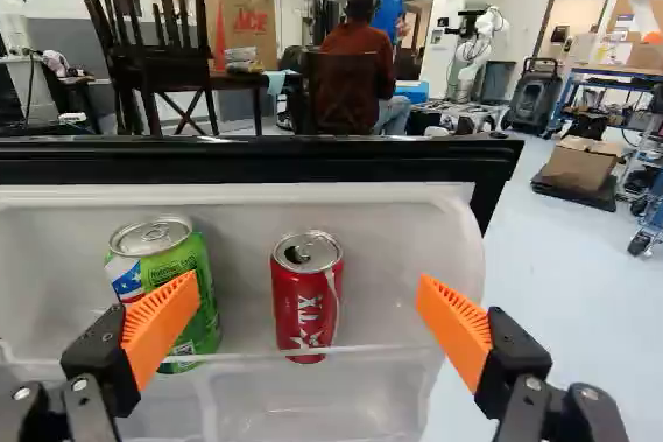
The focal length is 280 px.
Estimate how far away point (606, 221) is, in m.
1.752
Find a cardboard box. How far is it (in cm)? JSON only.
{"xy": [580, 163], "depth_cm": 202.5}
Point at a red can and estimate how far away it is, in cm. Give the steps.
Location: (305, 259)
Edge pixels: (304, 233), (313, 347)
Size in the image = sqrt((313 - 304)**2 + (347 - 233)**2) = 114 px
True size ~ 8.9 cm
Distance from the camera = focal length * true size / size in the image = 280 * 8.9 / 114 = 21.9 cm
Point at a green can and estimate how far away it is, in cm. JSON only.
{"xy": [150, 253], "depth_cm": 17.4}
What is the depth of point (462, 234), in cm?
20.0
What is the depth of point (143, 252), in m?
0.175
